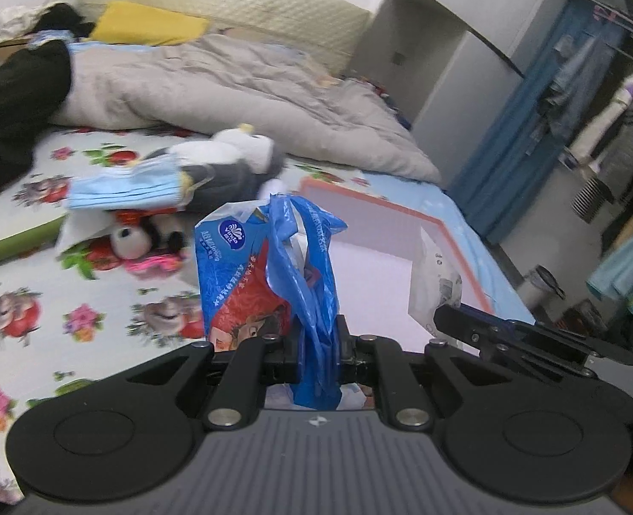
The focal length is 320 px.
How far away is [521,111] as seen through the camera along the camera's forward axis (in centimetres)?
188.7

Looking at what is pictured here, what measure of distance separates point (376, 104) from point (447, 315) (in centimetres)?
130.0

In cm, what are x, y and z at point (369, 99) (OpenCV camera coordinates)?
(22.8, -68.3, 125.5)

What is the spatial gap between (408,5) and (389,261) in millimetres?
2052

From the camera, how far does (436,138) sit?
207.8cm

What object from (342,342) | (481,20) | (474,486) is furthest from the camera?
(481,20)

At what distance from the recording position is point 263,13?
146.9 cm

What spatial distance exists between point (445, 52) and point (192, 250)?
79.87 inches

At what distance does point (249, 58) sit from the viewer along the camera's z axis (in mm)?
977

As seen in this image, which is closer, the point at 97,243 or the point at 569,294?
the point at 97,243

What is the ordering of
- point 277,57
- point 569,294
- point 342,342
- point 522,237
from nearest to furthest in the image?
point 342,342 < point 277,57 < point 569,294 < point 522,237

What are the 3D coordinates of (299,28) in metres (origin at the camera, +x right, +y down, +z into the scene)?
(-0.111, -1.411, 1.601)

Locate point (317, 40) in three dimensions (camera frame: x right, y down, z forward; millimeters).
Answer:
(1, -1374, 1688)

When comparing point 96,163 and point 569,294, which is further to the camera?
point 569,294

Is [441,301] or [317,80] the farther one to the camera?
[317,80]

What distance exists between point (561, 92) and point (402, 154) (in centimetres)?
95.2

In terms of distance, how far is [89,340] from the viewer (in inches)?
12.08

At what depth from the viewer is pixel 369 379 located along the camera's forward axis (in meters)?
0.101

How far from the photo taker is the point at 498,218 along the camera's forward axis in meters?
2.188

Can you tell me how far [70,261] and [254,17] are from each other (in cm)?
181.5

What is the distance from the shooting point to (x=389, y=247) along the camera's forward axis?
2.156 ft

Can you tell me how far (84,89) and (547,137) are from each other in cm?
245.1

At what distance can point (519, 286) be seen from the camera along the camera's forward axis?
77.20 inches
